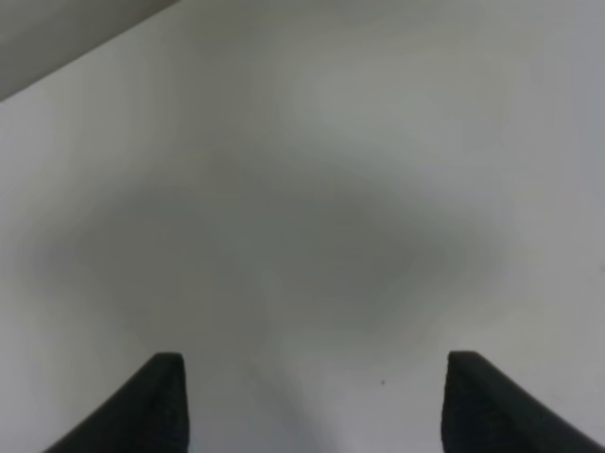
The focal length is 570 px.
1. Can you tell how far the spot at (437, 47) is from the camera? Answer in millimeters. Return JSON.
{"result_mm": 220}
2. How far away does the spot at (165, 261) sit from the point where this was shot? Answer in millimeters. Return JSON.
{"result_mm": 205}
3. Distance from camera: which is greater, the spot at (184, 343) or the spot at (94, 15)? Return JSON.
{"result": "spot at (94, 15)"}
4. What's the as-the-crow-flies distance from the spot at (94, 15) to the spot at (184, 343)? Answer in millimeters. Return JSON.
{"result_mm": 153}
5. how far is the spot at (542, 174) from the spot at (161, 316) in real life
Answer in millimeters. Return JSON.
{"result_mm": 144}
